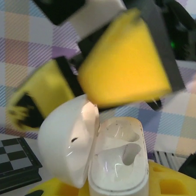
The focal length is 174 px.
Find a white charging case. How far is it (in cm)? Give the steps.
Location: (118, 172)
Edge pixels: (52, 111), (148, 191)
Span in pixels = sqrt((148 - 52)**2 + (191 - 111)**2) = 125 px
Real span ~ 4.2 cm
Depth = focal length * real span / span in pixels = 174 * 4.2 / 125 = 5.8 cm
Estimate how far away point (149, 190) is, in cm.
6.1
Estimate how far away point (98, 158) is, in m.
0.061
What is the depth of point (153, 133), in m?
0.686
